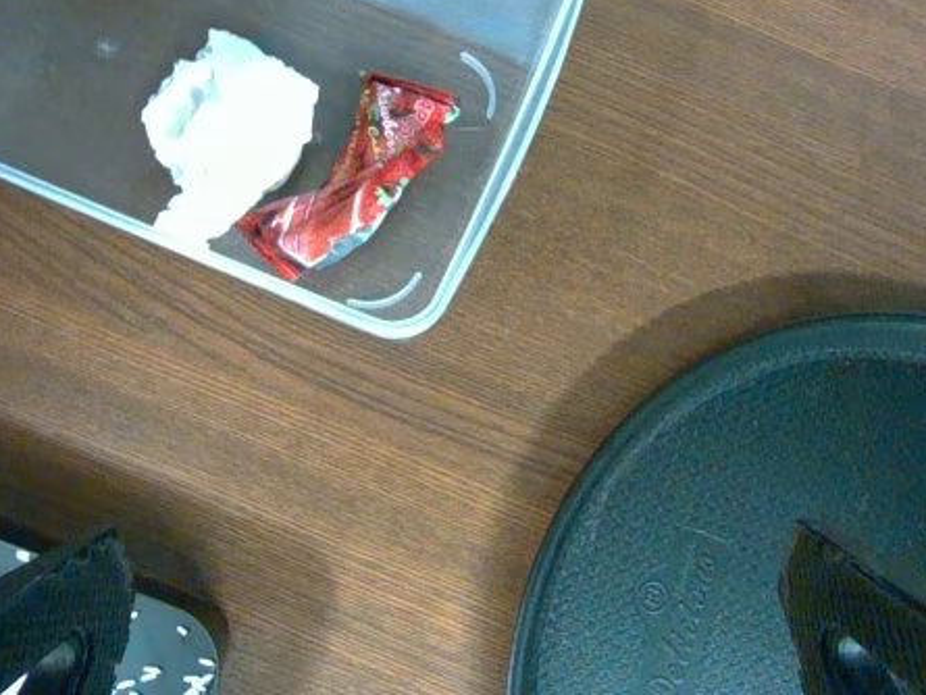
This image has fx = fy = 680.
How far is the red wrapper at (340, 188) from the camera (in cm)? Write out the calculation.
Physical span ≈ 11.2 cm
Opposite edges: (271, 266), (431, 88)
Apparent span = √((431 - 271)² + (266 - 88)²) = 239 px
Distance from the camera = focal length · physical span / apparent span = 680 · 11.2 / 239 = 31.9 cm
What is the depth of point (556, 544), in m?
0.305
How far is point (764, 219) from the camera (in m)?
0.347
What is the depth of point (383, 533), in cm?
31.0
